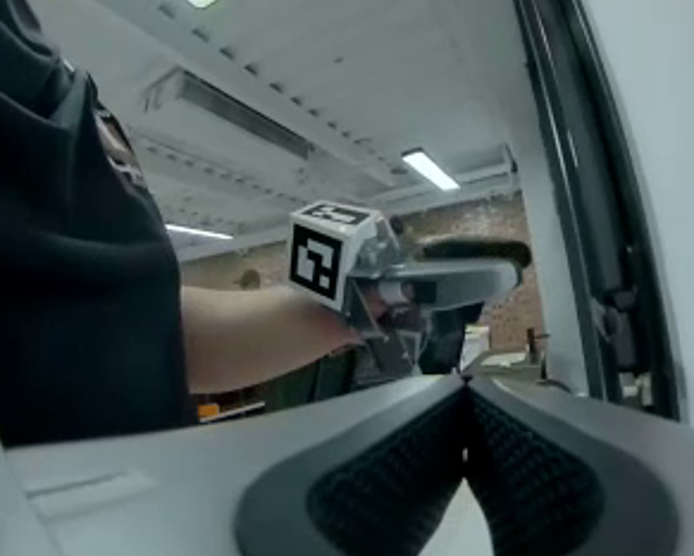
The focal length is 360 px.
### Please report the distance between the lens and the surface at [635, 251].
about 287 mm

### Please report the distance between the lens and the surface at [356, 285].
about 286 mm

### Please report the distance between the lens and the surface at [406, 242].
about 314 mm

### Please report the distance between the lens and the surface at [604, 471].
about 62 mm

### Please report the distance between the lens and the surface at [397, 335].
about 319 mm

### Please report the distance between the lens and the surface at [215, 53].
about 2123 mm

